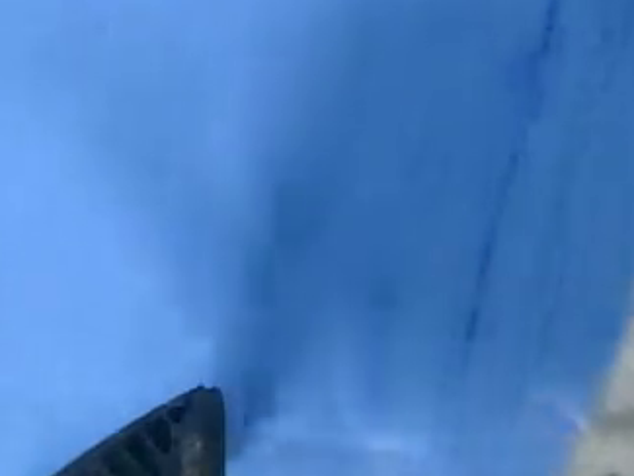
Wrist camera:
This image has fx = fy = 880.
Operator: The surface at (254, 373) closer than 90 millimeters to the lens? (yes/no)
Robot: no
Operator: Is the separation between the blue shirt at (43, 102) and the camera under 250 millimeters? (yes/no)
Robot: yes
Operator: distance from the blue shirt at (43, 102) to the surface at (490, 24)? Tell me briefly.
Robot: Somewhere around 74 millimeters.
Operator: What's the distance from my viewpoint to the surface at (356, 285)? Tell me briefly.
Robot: Depth: 161 millimeters.
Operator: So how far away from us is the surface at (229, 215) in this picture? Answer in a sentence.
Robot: I'd say 153 millimeters.
